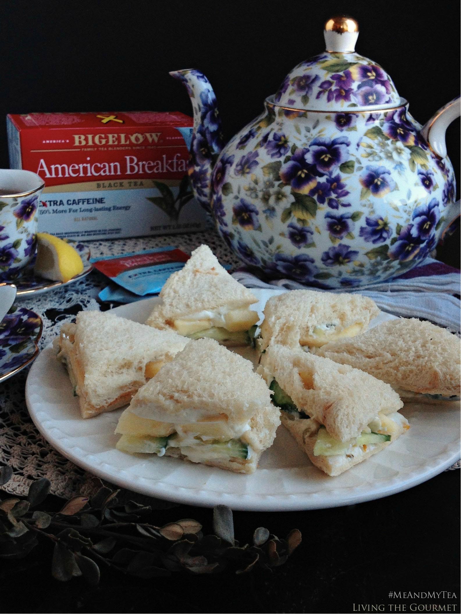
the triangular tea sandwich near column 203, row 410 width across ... 0.078 m
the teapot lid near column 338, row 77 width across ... 0.069 m
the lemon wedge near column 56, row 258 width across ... 0.037 m
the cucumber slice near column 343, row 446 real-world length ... 0.039 m
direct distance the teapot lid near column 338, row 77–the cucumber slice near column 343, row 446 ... 0.270 m
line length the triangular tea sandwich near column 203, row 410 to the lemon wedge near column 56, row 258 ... 0.234 m
